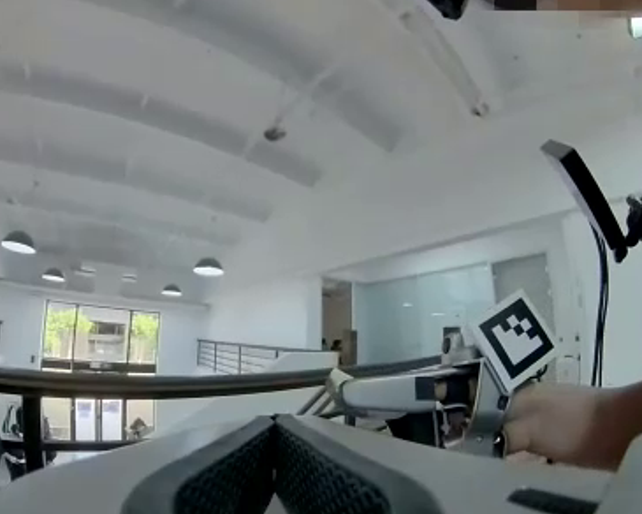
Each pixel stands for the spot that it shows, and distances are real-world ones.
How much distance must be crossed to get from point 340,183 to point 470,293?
9.833 ft

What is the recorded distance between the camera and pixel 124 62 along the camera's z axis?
84.00 inches

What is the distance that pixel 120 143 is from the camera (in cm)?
323.9

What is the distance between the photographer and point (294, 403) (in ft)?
9.560

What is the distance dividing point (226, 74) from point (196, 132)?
1.008 meters

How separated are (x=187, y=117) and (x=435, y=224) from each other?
11.495 feet

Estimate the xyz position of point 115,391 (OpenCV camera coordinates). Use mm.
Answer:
(-609, 402, 589)

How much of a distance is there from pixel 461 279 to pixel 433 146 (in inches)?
99.01

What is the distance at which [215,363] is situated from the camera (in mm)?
6000

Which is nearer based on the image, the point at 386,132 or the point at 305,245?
the point at 386,132

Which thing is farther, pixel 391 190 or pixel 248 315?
pixel 248 315

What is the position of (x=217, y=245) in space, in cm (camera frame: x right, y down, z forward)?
(-262.1, -32.2, 641.5)

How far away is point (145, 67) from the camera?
227.9cm

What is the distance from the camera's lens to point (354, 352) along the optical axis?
12.510ft

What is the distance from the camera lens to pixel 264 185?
4794 mm

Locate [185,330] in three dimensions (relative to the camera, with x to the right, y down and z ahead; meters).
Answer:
(-3.723, 2.010, 6.545)

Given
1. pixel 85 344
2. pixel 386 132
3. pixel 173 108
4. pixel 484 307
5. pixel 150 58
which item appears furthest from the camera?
pixel 85 344

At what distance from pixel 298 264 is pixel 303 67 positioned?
314.3cm

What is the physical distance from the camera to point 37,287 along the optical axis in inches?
174.41

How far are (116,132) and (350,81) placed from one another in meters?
3.278

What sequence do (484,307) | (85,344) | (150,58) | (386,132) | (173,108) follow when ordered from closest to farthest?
1. (150,58)
2. (173,108)
3. (386,132)
4. (484,307)
5. (85,344)

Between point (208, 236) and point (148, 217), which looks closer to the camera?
point (148, 217)

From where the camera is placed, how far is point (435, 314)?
16.110ft
